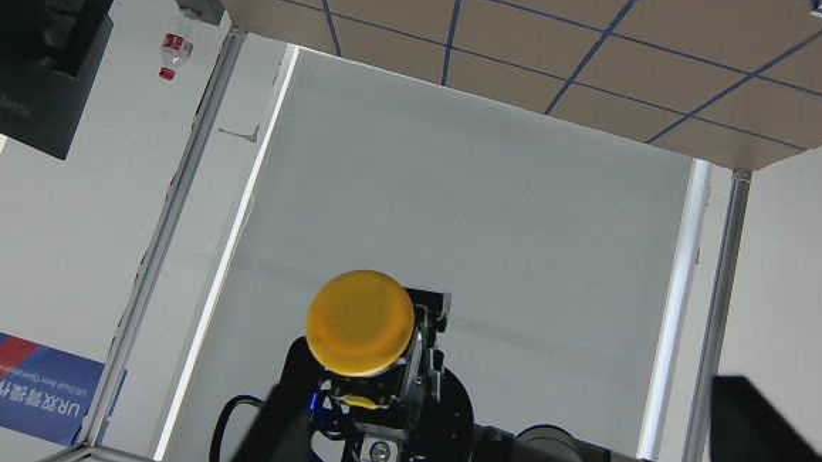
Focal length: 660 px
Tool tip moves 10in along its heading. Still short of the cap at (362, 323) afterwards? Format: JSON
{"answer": false}
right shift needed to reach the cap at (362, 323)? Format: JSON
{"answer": false}
